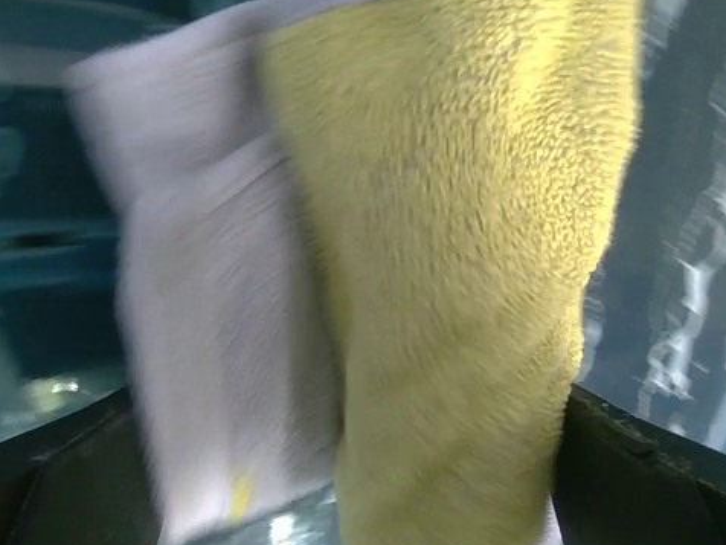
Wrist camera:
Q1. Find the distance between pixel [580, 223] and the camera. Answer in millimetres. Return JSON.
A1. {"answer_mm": 105}

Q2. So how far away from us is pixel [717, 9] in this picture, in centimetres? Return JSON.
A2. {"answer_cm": 18.3}

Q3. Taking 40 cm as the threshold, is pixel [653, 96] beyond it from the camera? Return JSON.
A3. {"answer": false}

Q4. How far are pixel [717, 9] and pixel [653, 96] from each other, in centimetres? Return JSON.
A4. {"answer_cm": 3.1}

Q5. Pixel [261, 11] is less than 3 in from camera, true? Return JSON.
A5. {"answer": false}

